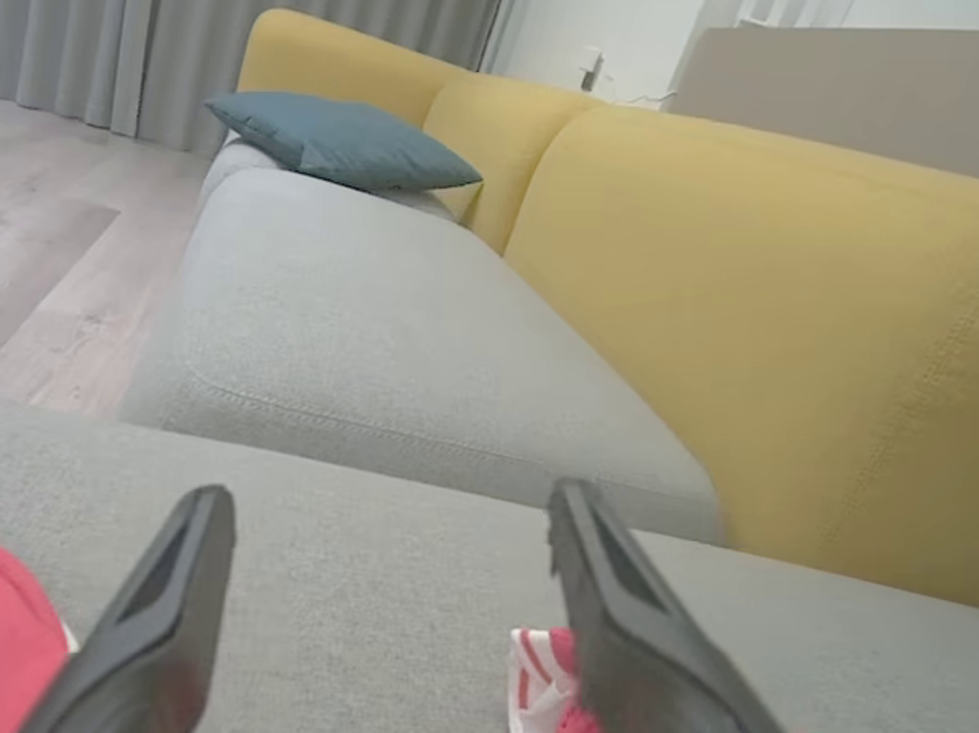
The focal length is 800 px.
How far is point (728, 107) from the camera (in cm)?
161.7
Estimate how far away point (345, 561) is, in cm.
38.4
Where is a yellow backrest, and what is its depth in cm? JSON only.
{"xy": [906, 340], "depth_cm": 67.1}
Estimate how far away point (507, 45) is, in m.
3.226
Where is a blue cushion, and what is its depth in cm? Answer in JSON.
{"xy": [345, 143], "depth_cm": 167.4}
